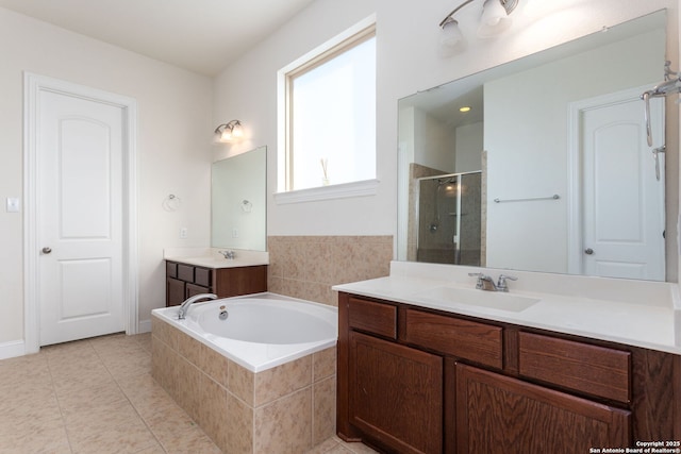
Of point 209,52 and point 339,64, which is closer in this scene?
point 339,64

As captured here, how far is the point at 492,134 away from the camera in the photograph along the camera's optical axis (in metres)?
1.69

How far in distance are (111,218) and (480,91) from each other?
3342 mm

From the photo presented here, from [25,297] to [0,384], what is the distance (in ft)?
2.57

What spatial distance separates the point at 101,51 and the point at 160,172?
3.90 feet

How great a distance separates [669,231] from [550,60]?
86 centimetres

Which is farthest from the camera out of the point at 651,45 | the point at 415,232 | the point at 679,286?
the point at 415,232

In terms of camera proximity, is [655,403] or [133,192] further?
[133,192]

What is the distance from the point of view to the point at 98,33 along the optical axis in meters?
2.95

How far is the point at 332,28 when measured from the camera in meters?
2.44

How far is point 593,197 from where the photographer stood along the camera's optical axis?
138 cm

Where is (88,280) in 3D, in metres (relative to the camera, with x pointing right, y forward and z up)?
(-2.34, 3.07, -0.49)

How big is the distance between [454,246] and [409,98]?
0.93 meters

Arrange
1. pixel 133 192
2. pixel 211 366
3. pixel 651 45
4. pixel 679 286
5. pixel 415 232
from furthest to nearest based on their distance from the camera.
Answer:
pixel 133 192 > pixel 415 232 > pixel 211 366 > pixel 651 45 > pixel 679 286

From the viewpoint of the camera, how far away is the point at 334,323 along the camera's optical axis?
2.19 meters

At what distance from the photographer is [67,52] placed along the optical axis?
291cm

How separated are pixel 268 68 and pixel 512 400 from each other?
3056 mm

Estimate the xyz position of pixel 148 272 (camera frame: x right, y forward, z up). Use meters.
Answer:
(-1.95, 3.34, -0.46)

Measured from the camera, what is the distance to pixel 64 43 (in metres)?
2.89

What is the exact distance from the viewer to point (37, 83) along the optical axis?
2.76 metres

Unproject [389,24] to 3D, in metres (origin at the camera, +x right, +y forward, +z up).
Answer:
(0.31, 2.09, 1.28)

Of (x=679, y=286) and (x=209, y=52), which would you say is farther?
(x=209, y=52)

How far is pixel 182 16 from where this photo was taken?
2.70m
